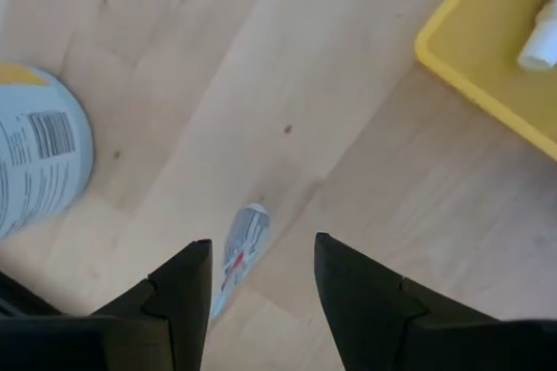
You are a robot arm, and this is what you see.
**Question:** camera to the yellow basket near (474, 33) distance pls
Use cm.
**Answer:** 17.0 cm

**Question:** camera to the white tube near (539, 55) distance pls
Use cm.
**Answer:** 16.0 cm

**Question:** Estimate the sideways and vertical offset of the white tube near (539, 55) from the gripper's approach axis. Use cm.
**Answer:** right by 13.8 cm, then up by 6.1 cm

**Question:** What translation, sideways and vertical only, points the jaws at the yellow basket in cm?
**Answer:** right by 11.5 cm, then up by 7.2 cm

